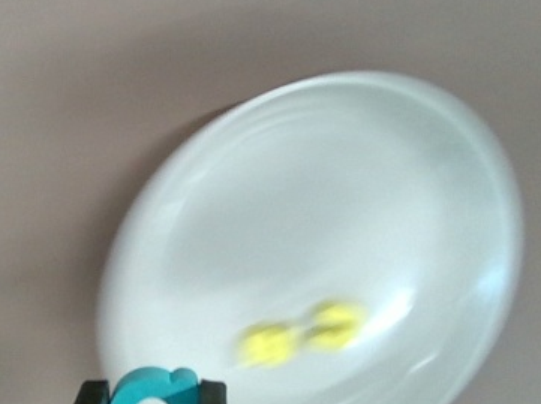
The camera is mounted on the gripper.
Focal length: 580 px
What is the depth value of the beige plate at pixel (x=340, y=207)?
27.6 centimeters
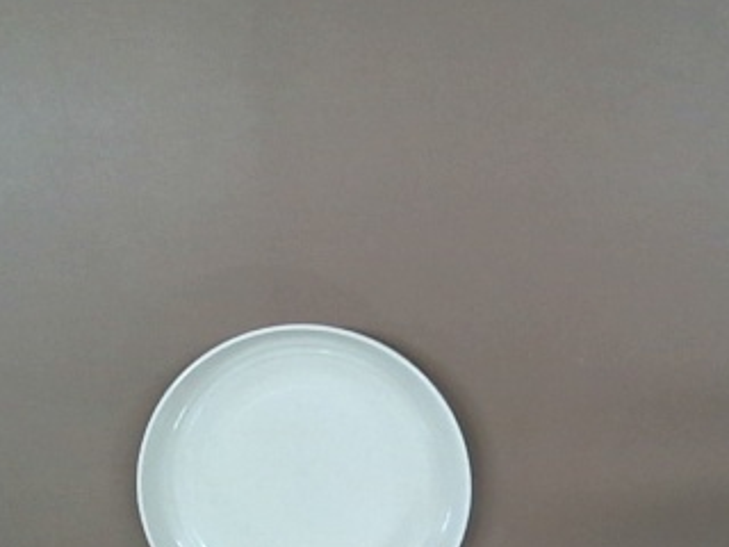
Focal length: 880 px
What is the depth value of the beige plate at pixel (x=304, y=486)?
53.5 centimeters
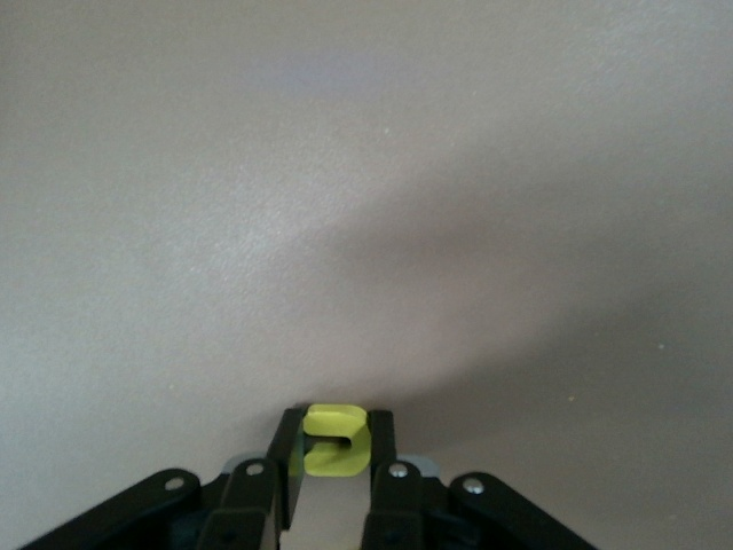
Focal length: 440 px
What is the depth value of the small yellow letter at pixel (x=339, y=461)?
15.2 centimeters
